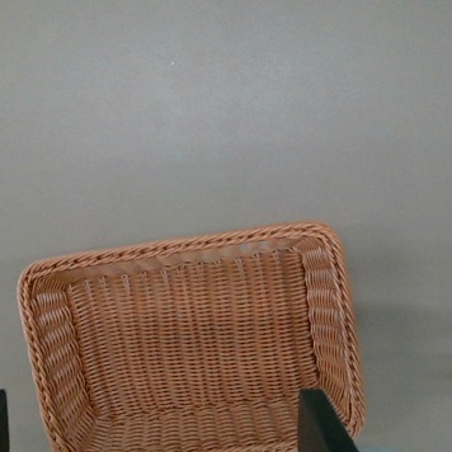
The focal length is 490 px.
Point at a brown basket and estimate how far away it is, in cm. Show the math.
Pixel: (177, 348)
Opposite edges: (33, 371), (354, 328)
Apparent size = sqrt((354 - 33)^2 + (371 - 328)^2) = 324 px
Physical size: about 34.1 cm
Distance from the camera = focal length * physical size / apparent size = 490 * 34.1 / 324 = 51.6 cm
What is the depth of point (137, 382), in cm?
57.9
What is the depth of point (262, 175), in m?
0.552
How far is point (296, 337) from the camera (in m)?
0.562
